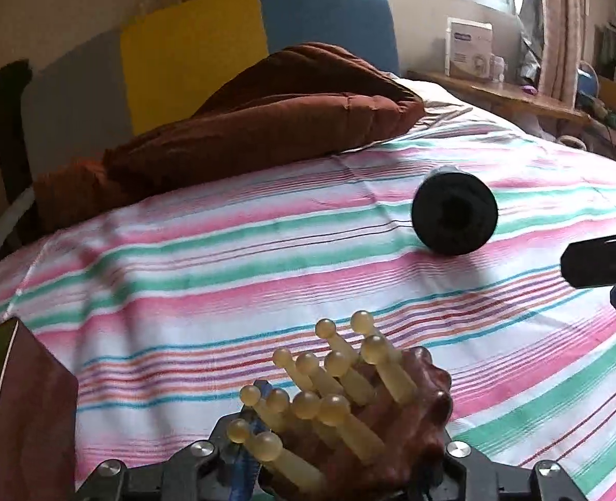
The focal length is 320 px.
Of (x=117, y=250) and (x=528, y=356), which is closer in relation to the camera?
(x=528, y=356)

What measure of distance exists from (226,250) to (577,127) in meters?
1.31

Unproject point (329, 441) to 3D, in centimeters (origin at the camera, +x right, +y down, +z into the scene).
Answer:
(0.5, 4.9, 7.2)

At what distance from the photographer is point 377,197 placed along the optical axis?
10.33 inches

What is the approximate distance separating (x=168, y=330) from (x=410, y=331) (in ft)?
0.43

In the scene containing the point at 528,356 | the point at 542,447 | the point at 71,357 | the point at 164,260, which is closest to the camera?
the point at 542,447

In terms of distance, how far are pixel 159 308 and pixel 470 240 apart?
20.1 centimetres

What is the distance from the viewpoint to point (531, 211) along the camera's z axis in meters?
0.24

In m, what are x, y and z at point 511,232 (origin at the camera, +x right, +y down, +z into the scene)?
(0.159, -0.020, 0.217)

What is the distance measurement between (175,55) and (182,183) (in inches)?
23.18

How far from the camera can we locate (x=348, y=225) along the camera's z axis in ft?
0.76

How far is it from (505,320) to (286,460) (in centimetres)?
14.5

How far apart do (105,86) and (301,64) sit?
585 mm

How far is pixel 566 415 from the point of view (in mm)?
98

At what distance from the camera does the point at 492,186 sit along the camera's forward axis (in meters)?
0.28

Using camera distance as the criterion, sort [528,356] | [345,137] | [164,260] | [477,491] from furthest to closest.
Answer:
[345,137]
[164,260]
[528,356]
[477,491]

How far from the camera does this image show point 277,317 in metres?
0.17

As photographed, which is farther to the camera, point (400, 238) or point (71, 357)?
point (400, 238)

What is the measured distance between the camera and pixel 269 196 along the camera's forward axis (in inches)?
10.91

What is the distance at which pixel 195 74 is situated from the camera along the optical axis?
692mm

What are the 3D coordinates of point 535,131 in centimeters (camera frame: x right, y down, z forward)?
(69.1, -40.8, 76.8)

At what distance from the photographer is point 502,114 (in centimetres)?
70.8

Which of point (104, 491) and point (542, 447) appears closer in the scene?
point (104, 491)
